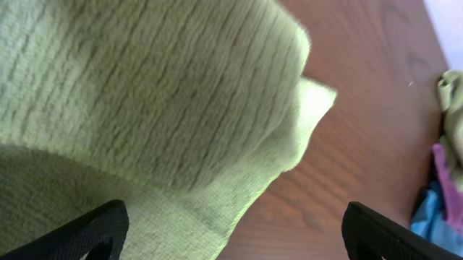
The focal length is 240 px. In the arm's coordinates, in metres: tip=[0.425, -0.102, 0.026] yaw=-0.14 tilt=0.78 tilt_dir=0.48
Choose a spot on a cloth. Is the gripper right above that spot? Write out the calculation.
Cloth: at (163, 110)
Spot straight below the gripper: (189, 192)
Gap right in the picture ≈ -0.024 m
Gap up in the picture ≈ 0.041 m
Picture right, in the arm's axes = (cos(yaw), sin(yaw)) = (cos(-0.14), sin(-0.14)) = (0.990, -0.140)
Picture up, in the arm's axes = (-sin(yaw), cos(yaw)) = (0.140, 0.990)
Move = gap right × picture right + gap up × picture up = -0.024 × (0.990, -0.140) + 0.041 × (0.140, 0.990) = (-0.018, 0.044) m
Target = tip + move = (0.425, -0.102) + (-0.018, 0.044) = (0.407, -0.058) m
Length of the move = √((-0.018)² + 0.044²) = 0.048 m
Lined up (within 0.02 m)? 0.048 ≥ 0.02, so no
